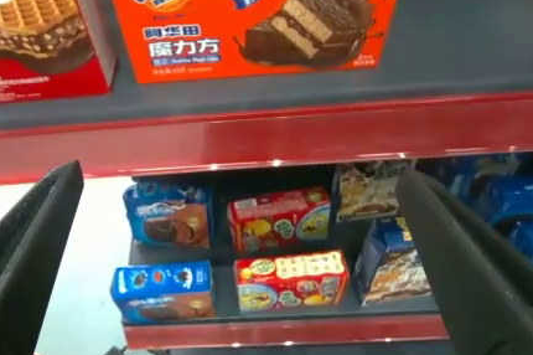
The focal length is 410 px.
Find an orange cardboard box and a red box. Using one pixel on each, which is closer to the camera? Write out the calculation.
Orange cardboard box: at (213, 25), depth ≈ 24.6 cm
Red box: at (283, 282), depth ≈ 52.4 cm
Depths: 24.6 < 52.4
Closer: orange cardboard box
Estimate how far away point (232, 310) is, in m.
0.57
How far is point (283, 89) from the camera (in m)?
0.26
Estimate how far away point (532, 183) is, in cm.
54.9
